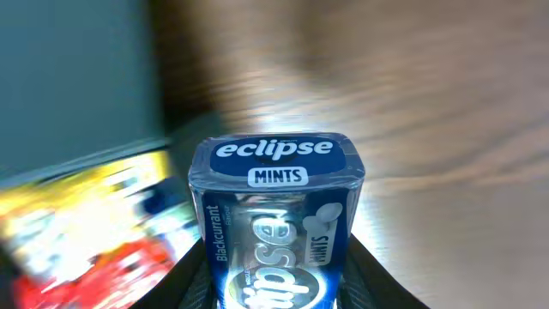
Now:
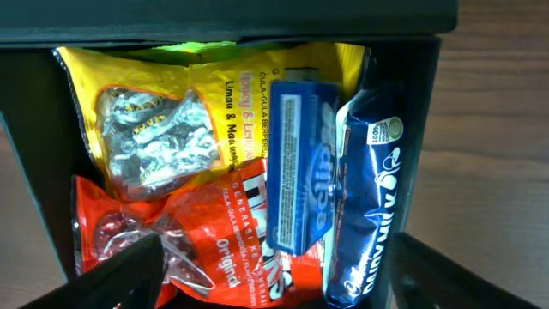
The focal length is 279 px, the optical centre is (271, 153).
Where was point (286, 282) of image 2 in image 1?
out of view
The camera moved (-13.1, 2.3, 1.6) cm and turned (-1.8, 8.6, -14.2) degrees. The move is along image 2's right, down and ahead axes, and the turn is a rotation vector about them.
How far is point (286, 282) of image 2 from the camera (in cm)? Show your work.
Match in image 1: out of view, so can't triangulate
Depth ~ 18.7 cm
